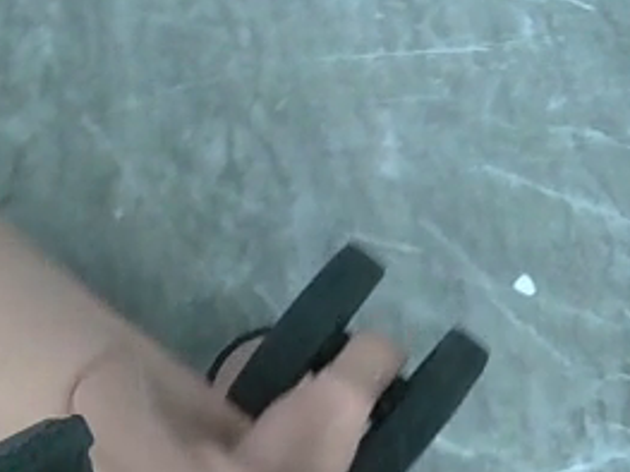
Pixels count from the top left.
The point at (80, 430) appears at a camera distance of 148 mm.
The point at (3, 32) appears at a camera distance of 485 mm.
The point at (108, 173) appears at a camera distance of 468 mm.
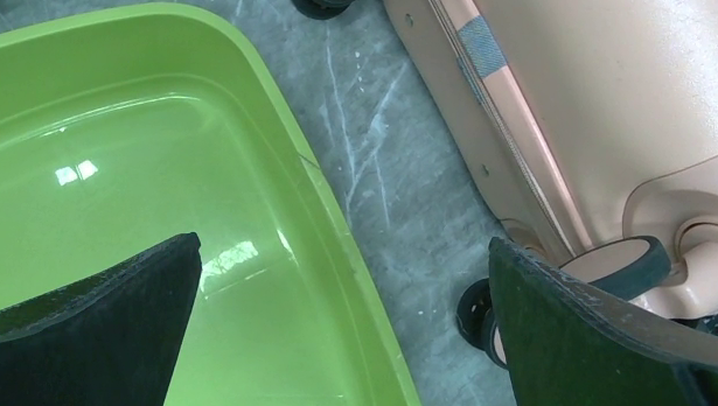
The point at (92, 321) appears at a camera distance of 92 mm.
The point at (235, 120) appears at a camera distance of 371 mm.
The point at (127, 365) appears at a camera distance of 107 mm.
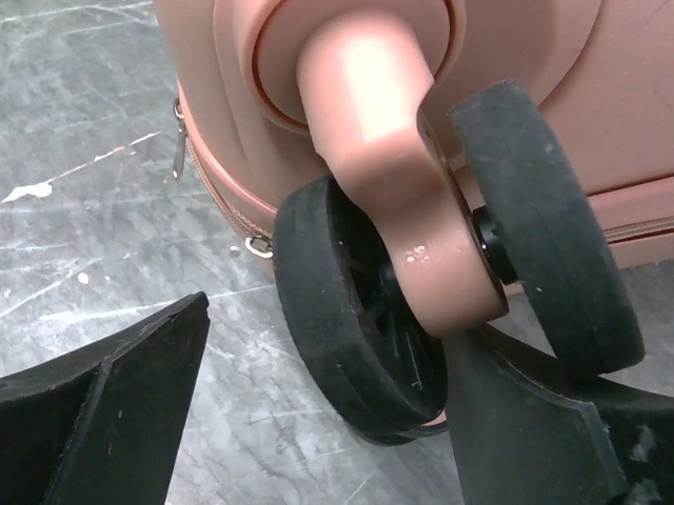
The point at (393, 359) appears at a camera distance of 88 mm.
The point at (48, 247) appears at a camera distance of 291 mm.
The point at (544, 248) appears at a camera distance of 73 mm.
